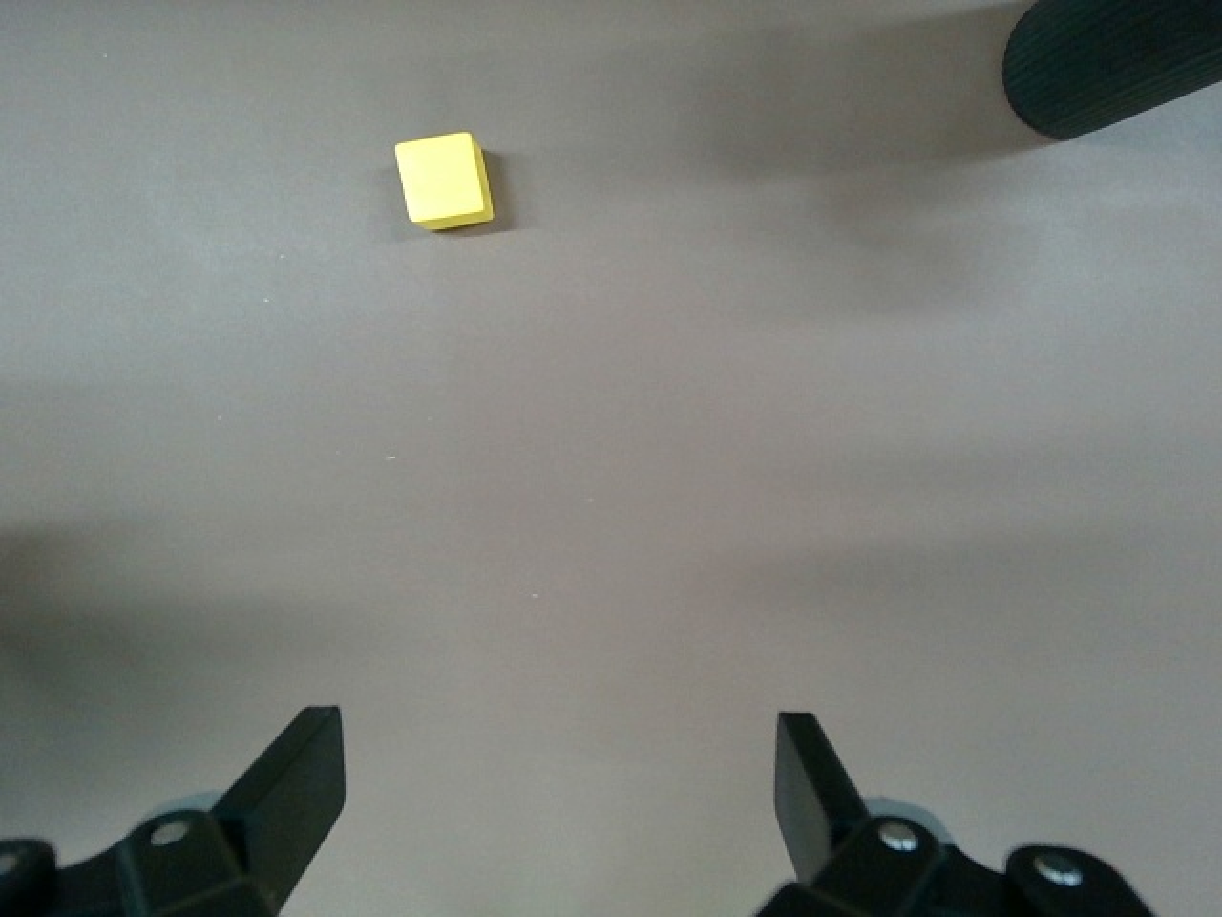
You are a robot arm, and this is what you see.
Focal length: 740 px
Teleop here, how wide is the yellow block at 443,172 so I can set the jaws? Round it. 5 centimeters.
Quick one: depth of the black cylinder at 1089,65? Round it. 40 centimeters.
From where this photo was taken, how far away is the yellow block at 443,172? Round it. 46 centimeters.
